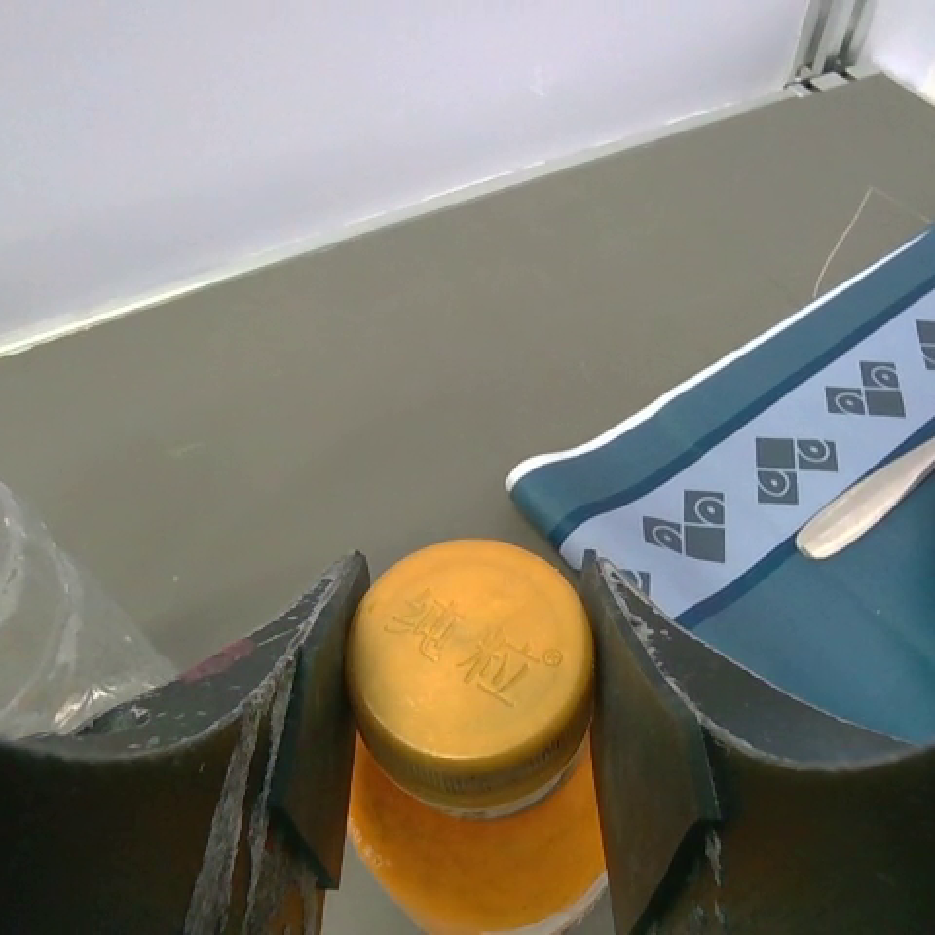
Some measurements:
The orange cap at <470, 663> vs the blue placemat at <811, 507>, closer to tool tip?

The orange cap

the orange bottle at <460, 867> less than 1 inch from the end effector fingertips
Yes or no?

No

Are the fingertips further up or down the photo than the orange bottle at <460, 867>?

Up

